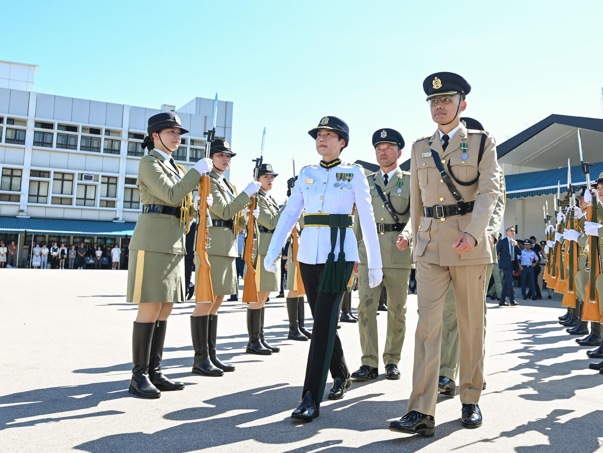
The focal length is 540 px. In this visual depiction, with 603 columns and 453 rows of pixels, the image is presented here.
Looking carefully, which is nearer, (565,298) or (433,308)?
(433,308)

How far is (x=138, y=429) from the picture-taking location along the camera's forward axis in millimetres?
3539

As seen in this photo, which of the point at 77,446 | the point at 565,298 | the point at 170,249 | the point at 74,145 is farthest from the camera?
the point at 74,145

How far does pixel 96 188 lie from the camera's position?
151ft

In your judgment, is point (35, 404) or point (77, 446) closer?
point (77, 446)

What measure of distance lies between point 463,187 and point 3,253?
40.8 m

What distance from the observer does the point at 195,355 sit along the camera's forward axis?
17.8 feet

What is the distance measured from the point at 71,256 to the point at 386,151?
38.4 m

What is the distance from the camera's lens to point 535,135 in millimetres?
22914

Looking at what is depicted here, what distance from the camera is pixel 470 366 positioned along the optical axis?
11.9 ft

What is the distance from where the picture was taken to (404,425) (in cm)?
331

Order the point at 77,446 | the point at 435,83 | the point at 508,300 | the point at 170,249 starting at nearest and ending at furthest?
the point at 77,446 → the point at 435,83 → the point at 170,249 → the point at 508,300

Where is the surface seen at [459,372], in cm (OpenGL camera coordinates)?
(123, -114, -409)

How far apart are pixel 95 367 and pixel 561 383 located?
455cm

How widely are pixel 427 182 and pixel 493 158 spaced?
1.61ft

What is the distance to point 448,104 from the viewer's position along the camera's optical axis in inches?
152

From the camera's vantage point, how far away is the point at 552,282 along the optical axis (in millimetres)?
11157

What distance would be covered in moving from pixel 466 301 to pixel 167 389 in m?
2.58

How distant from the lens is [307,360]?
5.29 meters

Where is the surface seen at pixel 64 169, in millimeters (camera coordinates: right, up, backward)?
(-18497, 4390, -45507)

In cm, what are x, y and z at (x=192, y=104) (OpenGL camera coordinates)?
(-967, 1088, -5098)

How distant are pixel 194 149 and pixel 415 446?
4771 centimetres
